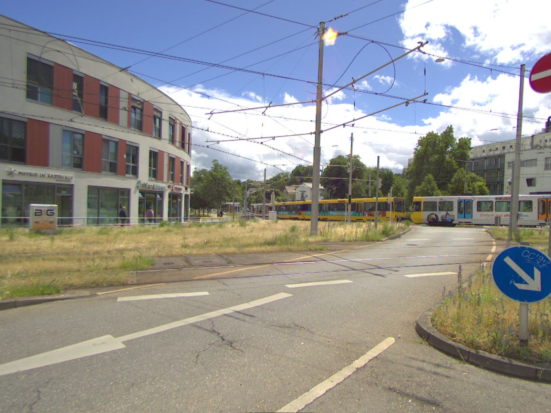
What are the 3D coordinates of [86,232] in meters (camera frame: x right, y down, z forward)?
(-9.47, 1.25, 17.12)

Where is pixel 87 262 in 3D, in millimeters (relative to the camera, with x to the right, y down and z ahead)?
(-4628, 1318, 8427)

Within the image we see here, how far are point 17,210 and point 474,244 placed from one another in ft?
87.6

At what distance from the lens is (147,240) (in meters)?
14.1

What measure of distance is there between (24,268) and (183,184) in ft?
112

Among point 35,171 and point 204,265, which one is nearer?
point 204,265

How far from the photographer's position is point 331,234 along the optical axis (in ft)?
52.5

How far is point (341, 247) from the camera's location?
12.5 m

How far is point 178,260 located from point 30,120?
1981 centimetres

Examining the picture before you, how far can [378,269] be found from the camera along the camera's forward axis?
8.04 metres

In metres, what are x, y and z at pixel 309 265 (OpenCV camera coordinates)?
(0.89, 1.47, 8.79)

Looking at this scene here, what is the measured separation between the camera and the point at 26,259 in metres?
8.54

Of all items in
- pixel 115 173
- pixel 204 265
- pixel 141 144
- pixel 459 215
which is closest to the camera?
pixel 204 265

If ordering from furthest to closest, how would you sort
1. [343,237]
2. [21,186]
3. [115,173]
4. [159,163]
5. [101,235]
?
[159,163]
[115,173]
[21,186]
[343,237]
[101,235]

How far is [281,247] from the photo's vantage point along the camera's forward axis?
12.2m

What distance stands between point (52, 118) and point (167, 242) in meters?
16.4

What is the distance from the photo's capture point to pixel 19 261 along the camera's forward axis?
27.5 feet

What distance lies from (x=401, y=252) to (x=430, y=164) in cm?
7037

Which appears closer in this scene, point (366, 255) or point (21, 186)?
point (366, 255)

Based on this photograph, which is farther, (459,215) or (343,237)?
(459,215)

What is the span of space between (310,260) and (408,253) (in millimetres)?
3762

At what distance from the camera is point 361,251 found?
37.6ft

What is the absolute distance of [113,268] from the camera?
26.2ft
